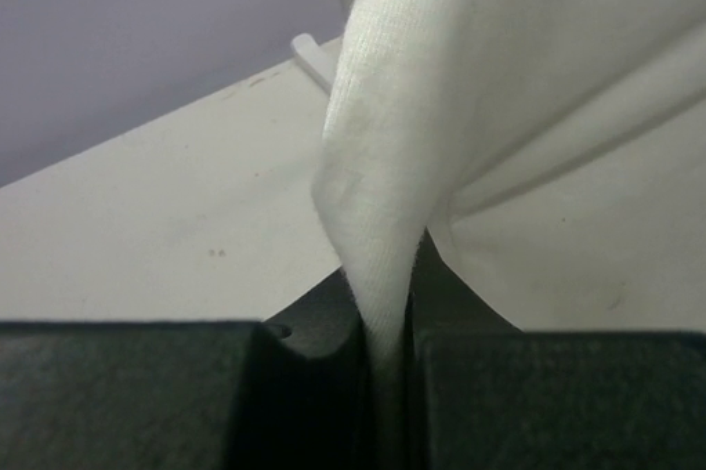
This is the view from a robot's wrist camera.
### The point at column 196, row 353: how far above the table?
16.1 inches.

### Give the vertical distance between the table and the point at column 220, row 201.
0.0 inches.

